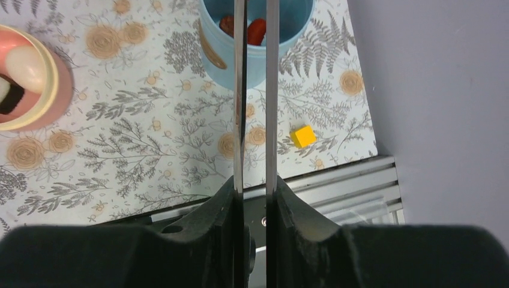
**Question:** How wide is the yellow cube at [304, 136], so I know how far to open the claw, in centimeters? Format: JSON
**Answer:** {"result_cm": 3.2}

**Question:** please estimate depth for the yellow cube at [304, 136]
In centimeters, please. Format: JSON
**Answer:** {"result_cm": 37.1}

